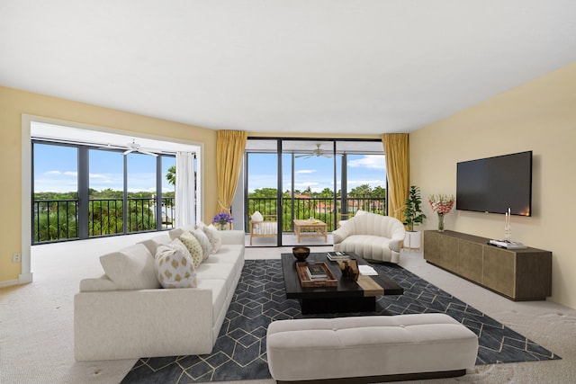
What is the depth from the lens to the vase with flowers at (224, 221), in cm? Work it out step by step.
Edge pixels: (212, 221), (233, 221)
True size across the line of sight ≈ 35.8 cm
Size in pixels = 233 - 212 = 21 px
Focal length ≈ 270 px
Depth = focal length · true size / size in pixels = 270 · 35.8 / 21 = 460.3 cm
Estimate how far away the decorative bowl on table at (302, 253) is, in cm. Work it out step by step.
Edge pixels: (292, 252), (310, 252)
True size across the line of sight ≈ 23.0 cm
Size in pixels = 310 - 292 = 18 px
Depth = focal length · true size / size in pixels = 270 · 23.0 / 18 = 345.0 cm
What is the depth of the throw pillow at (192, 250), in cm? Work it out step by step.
Edge pixels: (183, 232), (201, 263)
True size across the line of sight ≈ 39.7 cm
Size in pixels = √((201 - 183)² + (263 - 232)²) = 36 px
Depth = focal length · true size / size in pixels = 270 · 39.7 / 36 = 297.8 cm
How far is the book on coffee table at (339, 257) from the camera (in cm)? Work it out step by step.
Edge pixels: (326, 256), (349, 256)
True size across the line of sight ≈ 31.1 cm
Size in pixels = 349 - 326 = 23 px
Depth = focal length · true size / size in pixels = 270 · 31.1 / 23 = 365.1 cm
